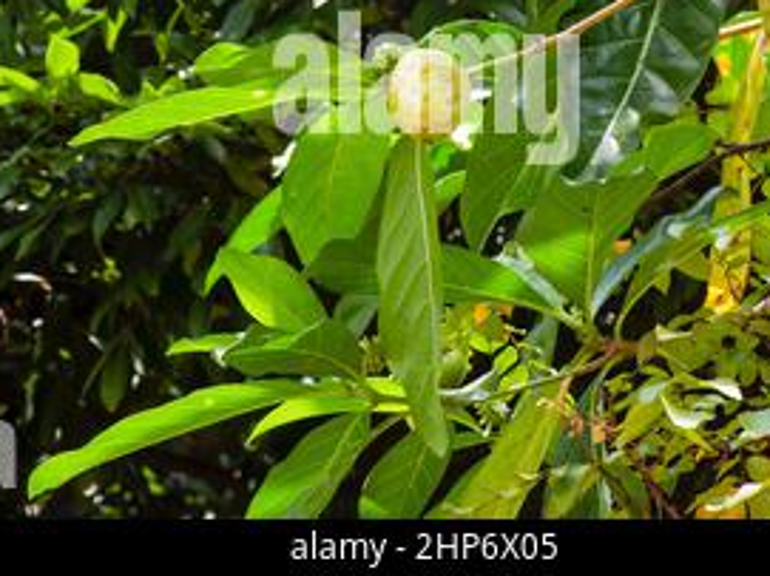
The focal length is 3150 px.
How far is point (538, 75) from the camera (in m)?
2.063
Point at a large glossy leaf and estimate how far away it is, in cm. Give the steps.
Position in the image: (413, 288)
Edge pixels: (402, 140), (430, 446)
Size in the image = √((430 − 402)² + (446 − 140)²) = 307 px
Real size ≈ 19.3 cm
Depth = focal length × real size / size in the image = 3150 × 19.3 / 307 = 198.0 cm
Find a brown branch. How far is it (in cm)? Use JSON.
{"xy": [589, 18], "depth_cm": 206.1}
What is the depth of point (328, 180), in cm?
210.5
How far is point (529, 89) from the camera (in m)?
2.070
